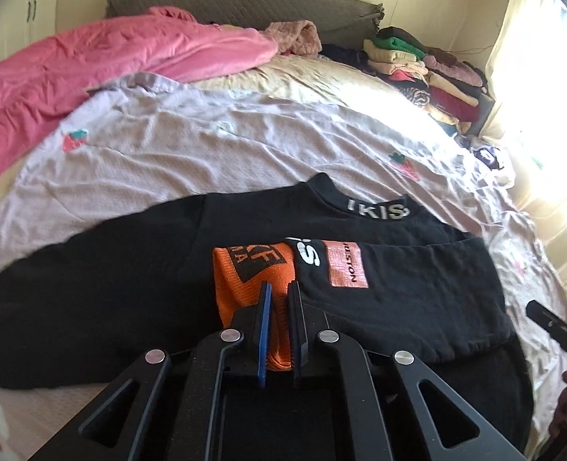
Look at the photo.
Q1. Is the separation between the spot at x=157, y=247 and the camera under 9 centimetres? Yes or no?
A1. No.

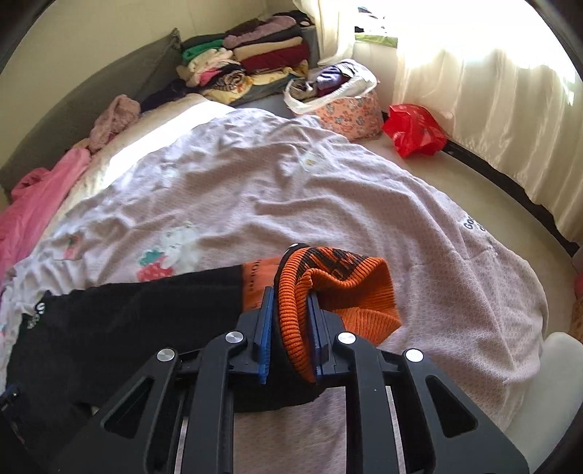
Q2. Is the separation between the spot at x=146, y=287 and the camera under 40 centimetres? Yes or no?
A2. Yes.

